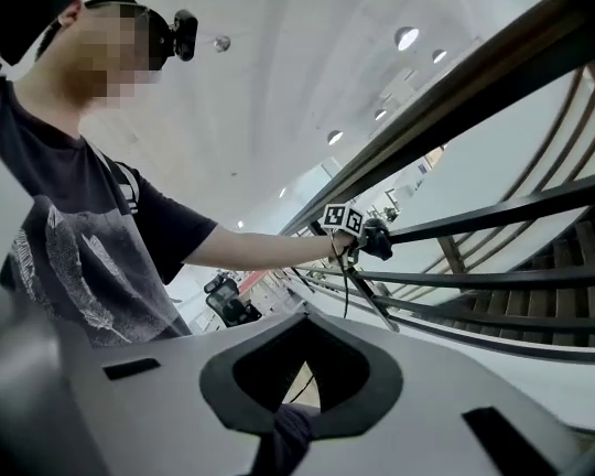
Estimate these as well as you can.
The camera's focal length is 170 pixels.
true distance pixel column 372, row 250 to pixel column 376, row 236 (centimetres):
4.6
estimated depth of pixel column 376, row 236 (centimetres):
46.6
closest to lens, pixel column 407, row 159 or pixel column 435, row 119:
pixel column 435, row 119
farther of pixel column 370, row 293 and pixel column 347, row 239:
pixel column 370, row 293
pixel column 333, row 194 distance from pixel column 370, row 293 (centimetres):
56.3
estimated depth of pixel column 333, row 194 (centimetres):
45.1
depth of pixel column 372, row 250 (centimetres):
47.9
